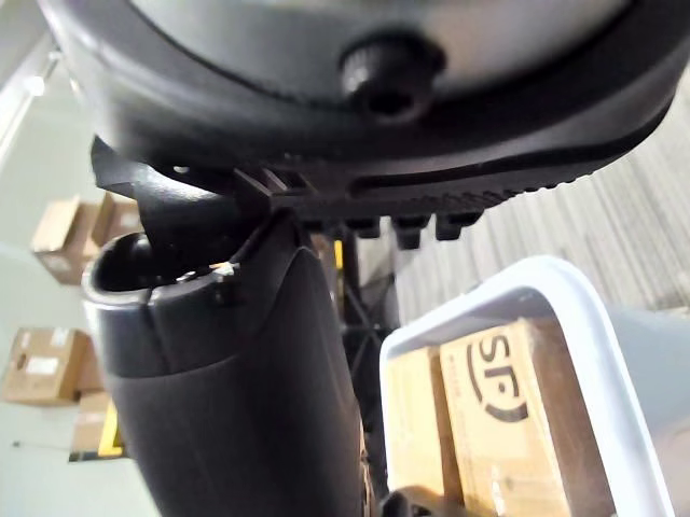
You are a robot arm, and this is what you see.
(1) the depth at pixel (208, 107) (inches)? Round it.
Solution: roughly 2 in
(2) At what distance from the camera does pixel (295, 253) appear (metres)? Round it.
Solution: roughly 0.07 m
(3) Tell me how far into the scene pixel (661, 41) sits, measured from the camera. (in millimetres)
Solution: roughly 46 mm
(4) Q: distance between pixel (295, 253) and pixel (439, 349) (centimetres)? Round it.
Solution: roughly 33 cm
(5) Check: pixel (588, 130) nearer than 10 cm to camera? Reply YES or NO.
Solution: YES
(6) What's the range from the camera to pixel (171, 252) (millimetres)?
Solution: roughly 67 mm
